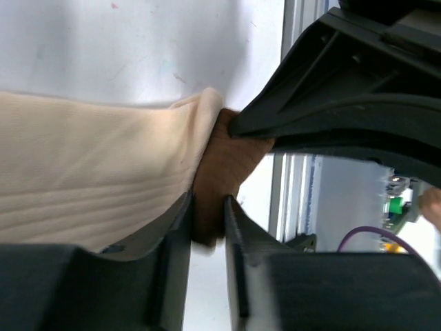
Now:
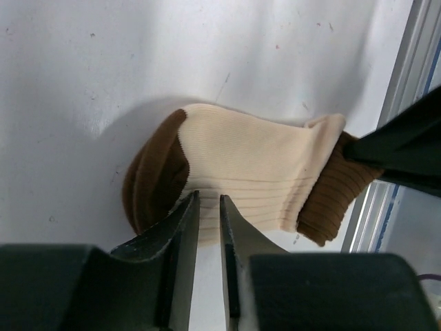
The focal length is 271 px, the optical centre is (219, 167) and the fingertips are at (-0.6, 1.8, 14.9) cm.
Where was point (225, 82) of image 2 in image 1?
[38, 58]
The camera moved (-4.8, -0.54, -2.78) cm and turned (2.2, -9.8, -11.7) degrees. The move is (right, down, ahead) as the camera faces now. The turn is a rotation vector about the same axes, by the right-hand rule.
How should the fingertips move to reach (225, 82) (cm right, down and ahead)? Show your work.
Same point in image 1: (38, 58)
Lens distortion: small
Corrected for the turn = (38, 58) rotated by (-2.2, 9.8, 11.7) degrees = (122, 52)
Disparity in x = 122 − 225 = -103 px
Pixels from centre = 122 − 219 = -97 px
Depth = (focal length × move right − pixels from centre × move ahead) ÷ disparity = (271 × (-4.8) − (-97) × (-2.78)) ÷ (-103) = (-1300.8 − 269.66) ÷ (-103) = -1570.46 ÷ (-103) = 15.2 cm
Right of the camera = (x − centre x) × depth ÷ focal length = (225 − 219) × 15.2 ÷ 271 = 0.3 cm
Down from the camera = (y − centre y) × depth ÷ focal length = (82 − 167) × 15.2 ÷ 271 = -4.8 cm
From the fingertips = (right, down, depth) − fingertips = (0.3, -4.8, 15.2) − (-0.6, 1.8, 14.9) = (0.9, -6.6, 0.3) cm
Would the fingertips close on that exact spot? no
